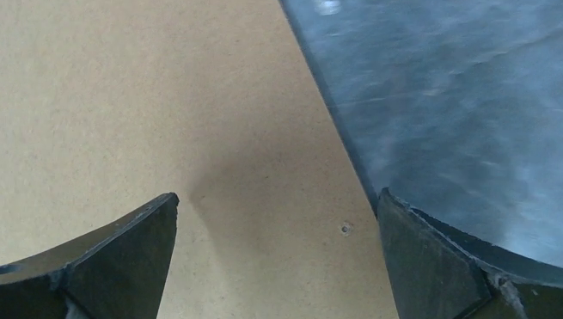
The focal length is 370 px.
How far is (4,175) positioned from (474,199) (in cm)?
28.0

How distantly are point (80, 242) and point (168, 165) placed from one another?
0.336ft

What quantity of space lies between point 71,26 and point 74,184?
9.3cm

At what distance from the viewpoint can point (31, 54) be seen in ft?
0.751

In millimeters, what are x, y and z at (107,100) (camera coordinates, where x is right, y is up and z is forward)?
(-98, 33, 207)

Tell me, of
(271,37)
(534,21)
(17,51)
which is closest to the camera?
(534,21)

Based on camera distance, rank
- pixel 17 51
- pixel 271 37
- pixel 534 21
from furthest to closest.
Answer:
pixel 17 51 > pixel 271 37 > pixel 534 21

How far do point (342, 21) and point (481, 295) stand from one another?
0.119m

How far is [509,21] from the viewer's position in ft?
0.435

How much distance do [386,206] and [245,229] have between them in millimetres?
73

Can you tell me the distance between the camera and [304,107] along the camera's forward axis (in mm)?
164

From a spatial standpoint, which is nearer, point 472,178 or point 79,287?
point 79,287

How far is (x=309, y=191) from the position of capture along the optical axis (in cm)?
16.5

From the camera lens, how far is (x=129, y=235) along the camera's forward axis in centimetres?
10.1

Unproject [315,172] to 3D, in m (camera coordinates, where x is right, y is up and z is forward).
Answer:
(0.015, -0.006, 0.164)

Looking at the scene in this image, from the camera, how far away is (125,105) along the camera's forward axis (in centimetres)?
20.3

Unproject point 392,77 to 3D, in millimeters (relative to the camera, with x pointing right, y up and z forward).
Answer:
(45, 33, 149)

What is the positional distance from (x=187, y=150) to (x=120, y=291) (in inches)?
4.01

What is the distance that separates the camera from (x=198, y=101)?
0.607ft

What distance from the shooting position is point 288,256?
0.171 metres

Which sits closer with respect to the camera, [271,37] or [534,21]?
[534,21]

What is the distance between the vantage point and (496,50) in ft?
0.442
